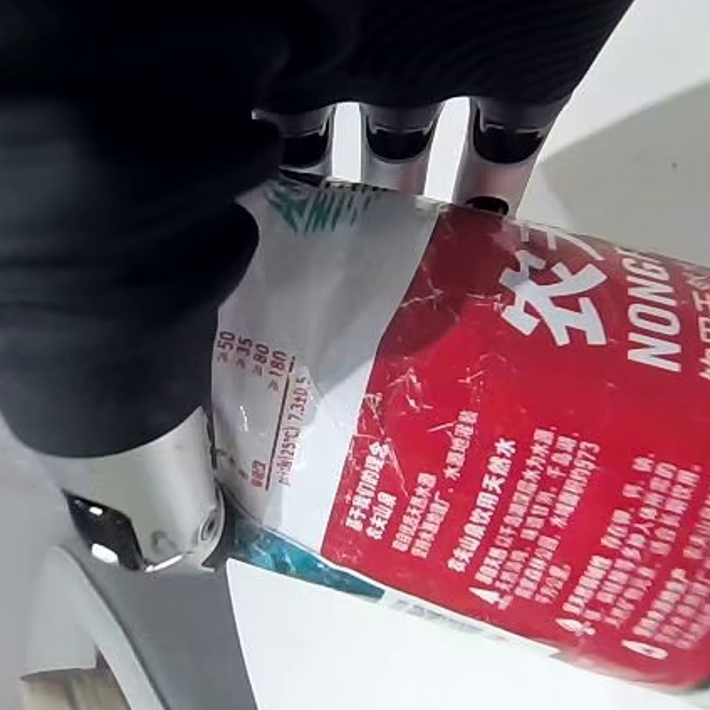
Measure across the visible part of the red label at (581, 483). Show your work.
Physical size ≈ 7.1 cm
Opposite edges: (537, 640), (647, 254)
Size in the image = √((647 - 537)² + (640 - 254)²) = 401 px
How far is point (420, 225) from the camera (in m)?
0.09
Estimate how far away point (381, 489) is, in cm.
8.3
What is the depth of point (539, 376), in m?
0.08
